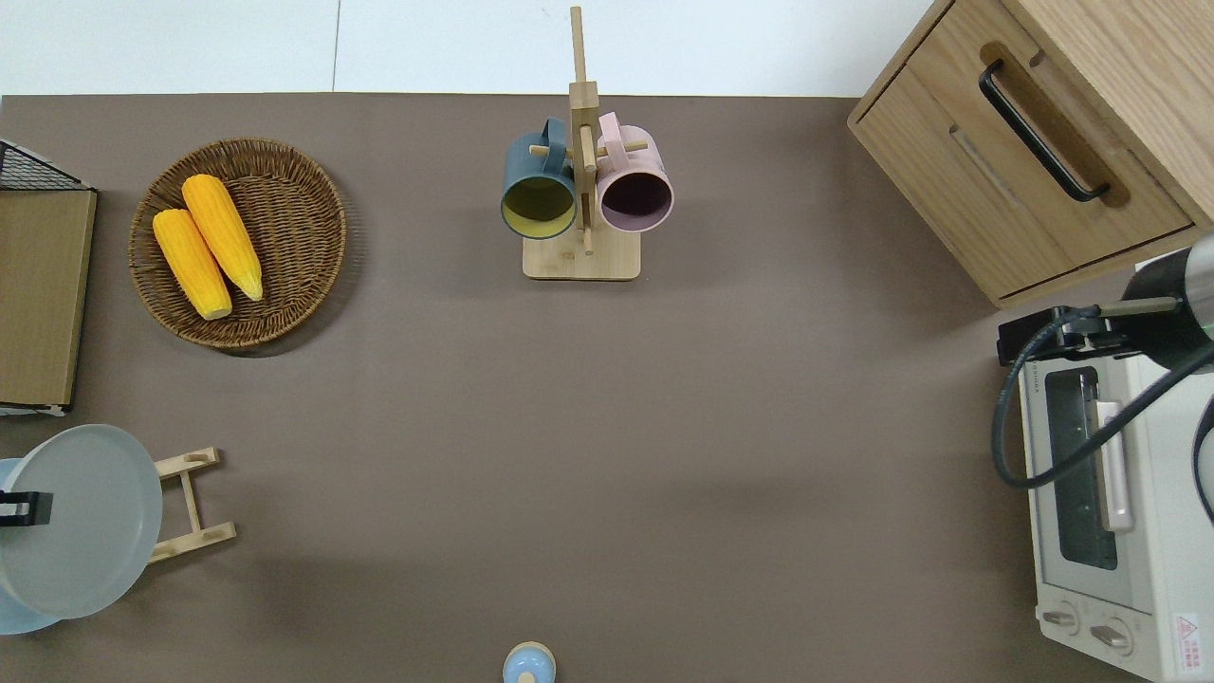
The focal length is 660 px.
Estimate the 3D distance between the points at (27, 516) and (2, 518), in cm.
5.0
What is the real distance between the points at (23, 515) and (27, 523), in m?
0.008
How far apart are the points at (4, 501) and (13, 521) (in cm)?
3.7
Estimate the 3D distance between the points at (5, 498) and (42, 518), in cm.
6.0
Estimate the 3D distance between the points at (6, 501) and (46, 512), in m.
0.05
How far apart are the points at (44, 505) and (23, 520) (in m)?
0.08
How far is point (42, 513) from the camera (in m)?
0.60
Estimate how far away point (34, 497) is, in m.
0.53
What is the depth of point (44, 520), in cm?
60.7
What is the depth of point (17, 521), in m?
0.53
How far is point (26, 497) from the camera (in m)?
0.53
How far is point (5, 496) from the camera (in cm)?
55.5
